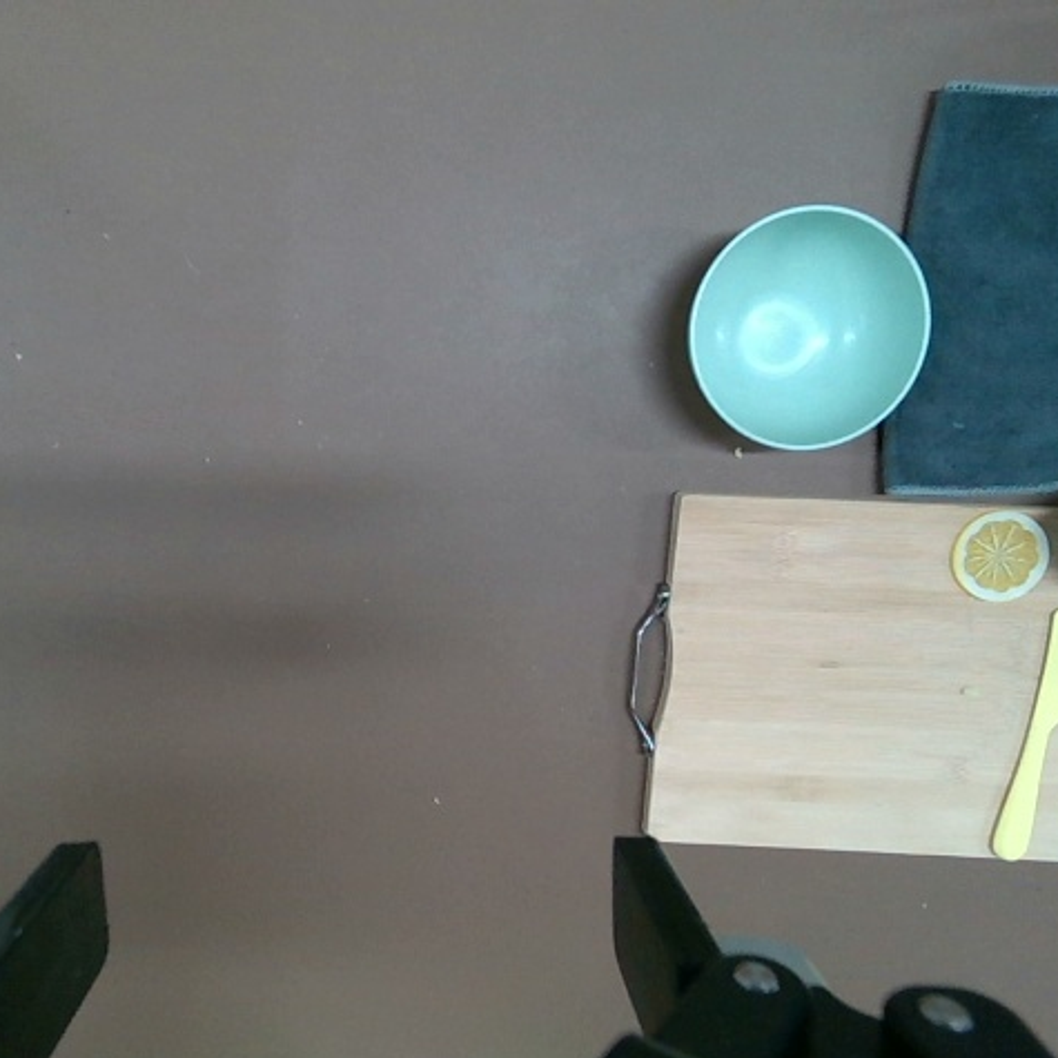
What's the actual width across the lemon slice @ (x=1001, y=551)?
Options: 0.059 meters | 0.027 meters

0.059 meters

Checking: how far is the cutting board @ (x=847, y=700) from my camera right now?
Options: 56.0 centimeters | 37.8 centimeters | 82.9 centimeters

56.0 centimeters

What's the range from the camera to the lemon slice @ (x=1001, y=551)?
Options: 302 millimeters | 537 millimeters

537 millimeters

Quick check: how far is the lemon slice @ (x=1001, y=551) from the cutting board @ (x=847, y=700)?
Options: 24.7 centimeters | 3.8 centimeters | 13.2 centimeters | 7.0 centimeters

13.2 centimeters

